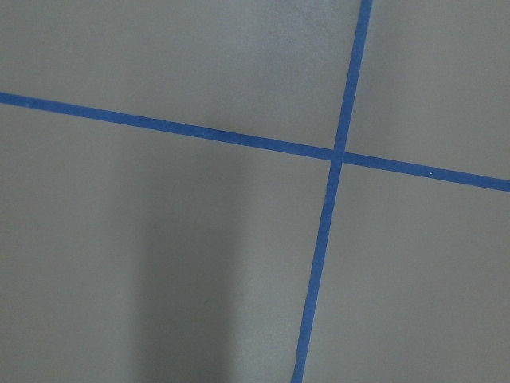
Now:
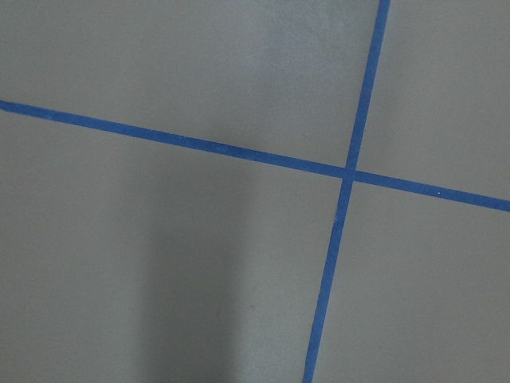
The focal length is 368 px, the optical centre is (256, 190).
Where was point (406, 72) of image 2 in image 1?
[394, 48]
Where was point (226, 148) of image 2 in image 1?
[210, 131]
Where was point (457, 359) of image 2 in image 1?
[452, 343]
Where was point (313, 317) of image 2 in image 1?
[304, 304]
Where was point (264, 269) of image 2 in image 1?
[252, 256]
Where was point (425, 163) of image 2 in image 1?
[416, 143]
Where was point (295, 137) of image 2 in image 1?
[281, 119]
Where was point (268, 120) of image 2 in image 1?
[254, 102]
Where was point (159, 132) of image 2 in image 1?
[141, 117]
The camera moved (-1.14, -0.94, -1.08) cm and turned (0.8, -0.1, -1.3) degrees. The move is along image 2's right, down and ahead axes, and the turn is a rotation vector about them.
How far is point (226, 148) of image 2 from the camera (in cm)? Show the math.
In image 1: (210, 131)
Lens distortion: small
With the camera's turn undone = (210, 131) rotated by (-0.8, 0.1, 1.3) degrees = (212, 135)
Disparity in x = 212 - 226 = -14 px
Pixels from centre = 212 - 256 = -44 px
Depth = (focal length * move right - pixels from centre * move ahead) / disparity = (368 * (-1.14) - (-44) * (-1.08)) / (-14) = (-419.52 - 47.52) / (-14) = -467.04 / (-14) = 33.4 cm
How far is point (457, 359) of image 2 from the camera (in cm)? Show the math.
In image 1: (452, 343)
Lens distortion: small
With the camera's turn undone = (452, 343) rotated by (-0.8, 0.1, 1.3) degrees = (450, 354)
Disparity in x = 450 - 457 = -7 px, too small to triangulate
Estimated depth ≈ 33.7 cm
